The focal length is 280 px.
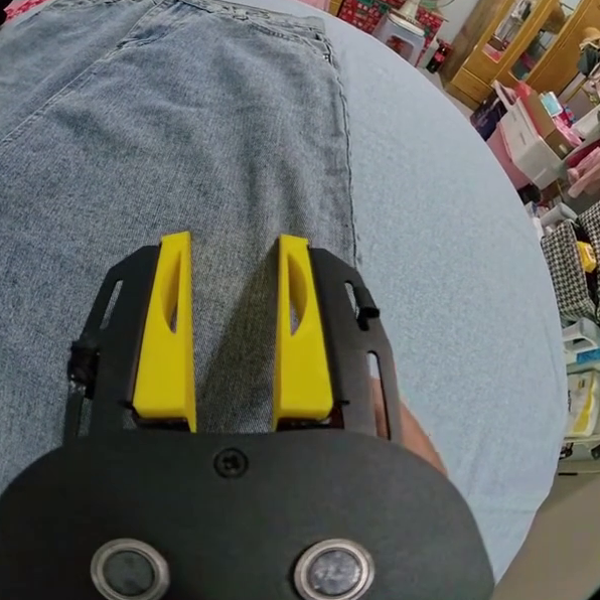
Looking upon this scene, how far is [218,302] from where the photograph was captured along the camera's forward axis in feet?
0.55

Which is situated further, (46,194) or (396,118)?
(396,118)

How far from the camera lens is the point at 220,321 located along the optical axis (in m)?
0.17

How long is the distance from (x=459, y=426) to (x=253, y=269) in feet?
0.71

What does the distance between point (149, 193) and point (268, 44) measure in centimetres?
23.0

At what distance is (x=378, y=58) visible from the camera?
317mm

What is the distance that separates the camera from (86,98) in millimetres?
145

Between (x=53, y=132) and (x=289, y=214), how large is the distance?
19.8cm

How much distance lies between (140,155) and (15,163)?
0.10 m

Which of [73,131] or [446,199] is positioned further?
[446,199]

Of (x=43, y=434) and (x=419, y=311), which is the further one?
(x=419, y=311)

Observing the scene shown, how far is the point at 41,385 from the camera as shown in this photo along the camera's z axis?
11.6 centimetres

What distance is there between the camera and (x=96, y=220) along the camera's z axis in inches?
5.72

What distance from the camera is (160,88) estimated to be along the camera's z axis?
17.8 cm

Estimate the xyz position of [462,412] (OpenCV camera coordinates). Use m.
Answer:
(0.143, 0.099, 0.220)

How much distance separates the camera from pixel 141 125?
166 millimetres

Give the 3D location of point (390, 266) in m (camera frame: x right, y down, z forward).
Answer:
(0.072, -0.025, 0.220)

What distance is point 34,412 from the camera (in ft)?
0.36

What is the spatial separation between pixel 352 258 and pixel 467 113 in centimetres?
292.8

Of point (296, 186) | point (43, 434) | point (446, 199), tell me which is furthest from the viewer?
point (446, 199)

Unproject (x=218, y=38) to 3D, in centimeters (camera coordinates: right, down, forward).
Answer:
(-7.4, -28.6, 21.1)

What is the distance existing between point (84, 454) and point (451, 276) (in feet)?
0.91

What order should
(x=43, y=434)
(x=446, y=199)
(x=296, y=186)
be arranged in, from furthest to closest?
(x=446, y=199)
(x=296, y=186)
(x=43, y=434)
